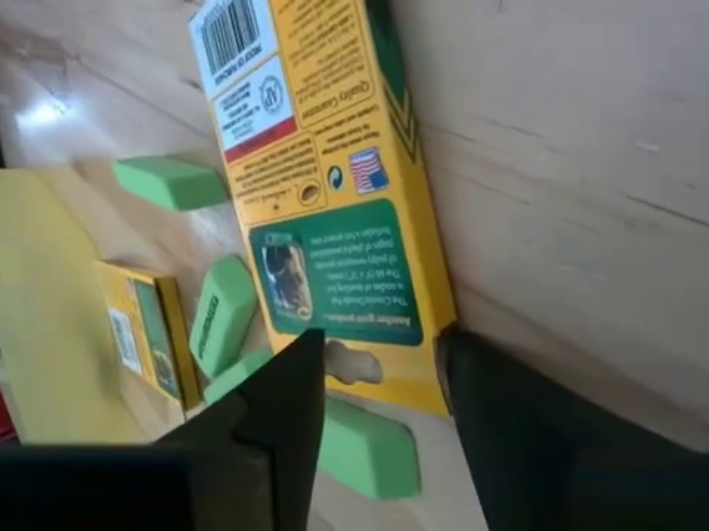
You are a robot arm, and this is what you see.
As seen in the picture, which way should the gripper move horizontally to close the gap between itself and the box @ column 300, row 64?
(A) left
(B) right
A
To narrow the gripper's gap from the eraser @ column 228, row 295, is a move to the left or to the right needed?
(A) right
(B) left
B
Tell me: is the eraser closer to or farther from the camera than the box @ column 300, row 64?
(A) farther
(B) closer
A
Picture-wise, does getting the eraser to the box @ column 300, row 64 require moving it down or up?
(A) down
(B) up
B
